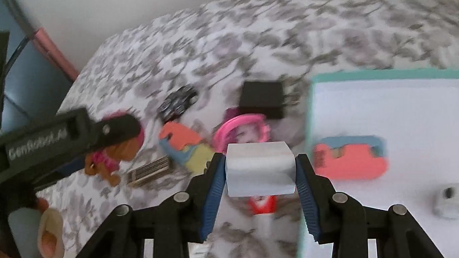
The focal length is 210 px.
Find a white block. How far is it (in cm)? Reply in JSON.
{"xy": [259, 168], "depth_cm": 11.7}
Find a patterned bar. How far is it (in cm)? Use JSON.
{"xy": [149, 171], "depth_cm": 23.2}
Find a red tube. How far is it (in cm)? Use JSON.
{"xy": [263, 203], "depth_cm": 17.4}
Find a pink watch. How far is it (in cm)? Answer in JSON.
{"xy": [244, 131], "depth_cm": 24.6}
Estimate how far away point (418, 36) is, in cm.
24.2
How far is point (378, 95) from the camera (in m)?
0.212
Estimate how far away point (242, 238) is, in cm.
17.4
